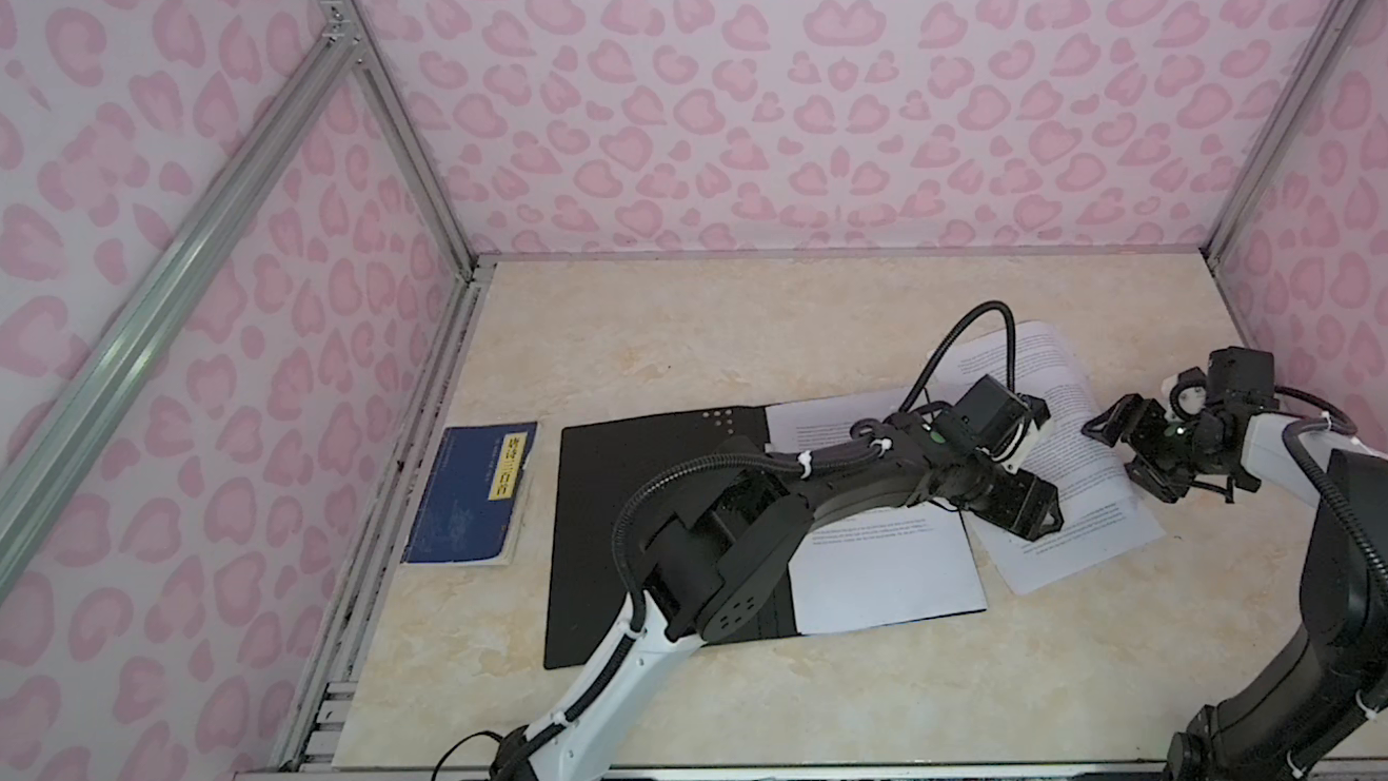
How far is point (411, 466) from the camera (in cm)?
103.0
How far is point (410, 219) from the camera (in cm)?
114.1
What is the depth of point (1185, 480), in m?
0.89
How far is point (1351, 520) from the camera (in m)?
0.48
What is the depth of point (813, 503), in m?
0.59
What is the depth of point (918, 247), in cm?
126.8
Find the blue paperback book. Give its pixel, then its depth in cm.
(471, 499), 95.6 cm
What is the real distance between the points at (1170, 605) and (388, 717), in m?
0.85
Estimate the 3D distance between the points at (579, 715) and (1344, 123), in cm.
108.7
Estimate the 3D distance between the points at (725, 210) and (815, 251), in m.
0.16
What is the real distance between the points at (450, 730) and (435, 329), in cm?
60.3
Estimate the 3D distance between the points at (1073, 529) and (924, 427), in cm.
30.4
